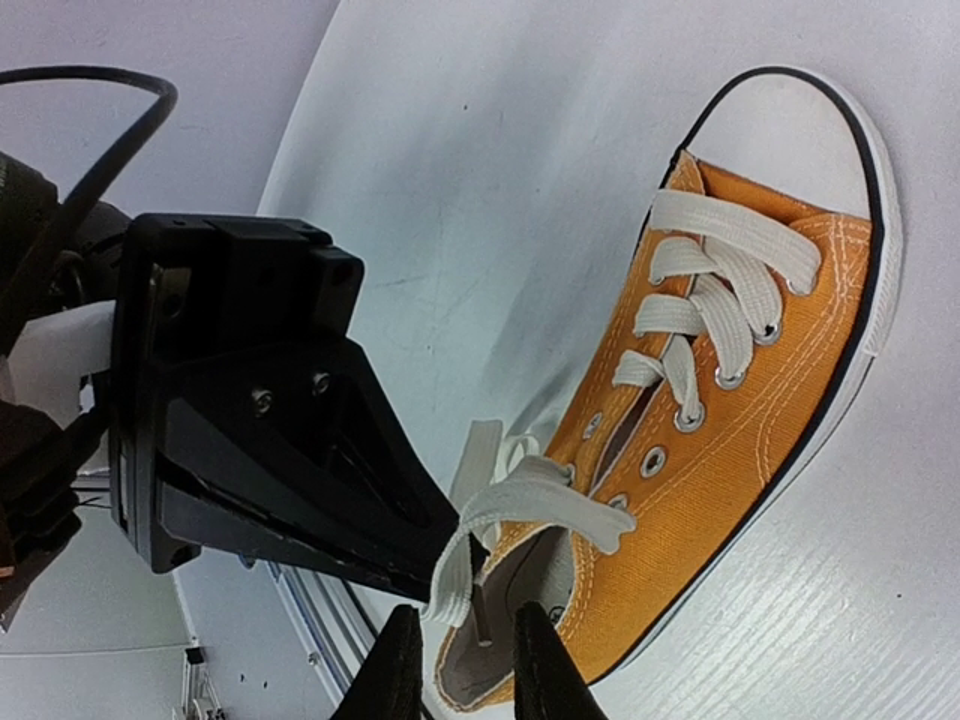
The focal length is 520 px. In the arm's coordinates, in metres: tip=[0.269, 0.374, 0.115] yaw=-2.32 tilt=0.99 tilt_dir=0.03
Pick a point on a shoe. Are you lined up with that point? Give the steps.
Shoe: at (747, 329)
Going straight down, the gripper lands at: (646, 558)
Error right in the picture ~ 0.036 m
Error up in the picture ~ 0.063 m
Picture right, in the arm's axes = (cos(yaw), sin(yaw)) = (cos(-2.32), sin(-2.32)) = (-0.681, -0.732)
Picture up, in the arm's axes = (-sin(yaw), cos(yaw)) = (0.732, -0.681)
Move = error right * picture right + error up * picture up = 0.036 * (-0.681, -0.732) + 0.063 * (0.732, -0.681) = (0.022, -0.069) m
New position = tip + move = (0.269, 0.374) + (0.022, -0.069) = (0.291, 0.305) m
Length of the move = sqrt(0.022**2 + (-0.069)**2) = 0.072 m
Lined up (within 0.02 m)? 0.072 >= 0.02, so no
